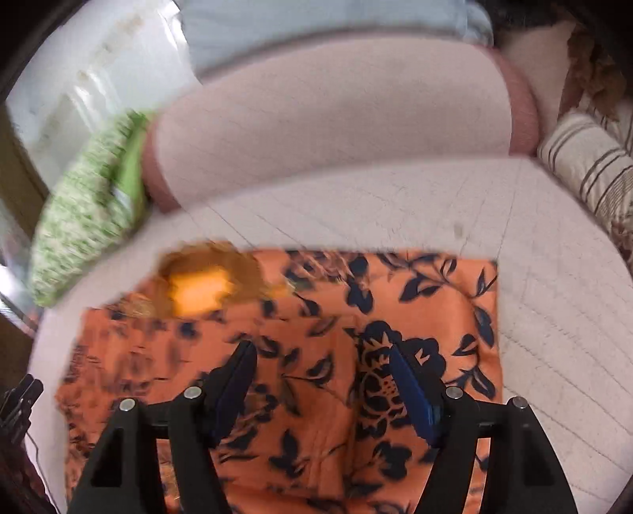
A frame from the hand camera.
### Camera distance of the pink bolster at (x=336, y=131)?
~11.9 in

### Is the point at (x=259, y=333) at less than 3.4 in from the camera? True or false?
false

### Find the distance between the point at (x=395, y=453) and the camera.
~4.5 in

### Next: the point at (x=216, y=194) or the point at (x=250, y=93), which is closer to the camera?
the point at (x=250, y=93)

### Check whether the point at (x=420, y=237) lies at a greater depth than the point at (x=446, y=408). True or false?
true

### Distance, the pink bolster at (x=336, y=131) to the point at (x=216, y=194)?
~9.0 in

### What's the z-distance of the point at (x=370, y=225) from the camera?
~10.1 in

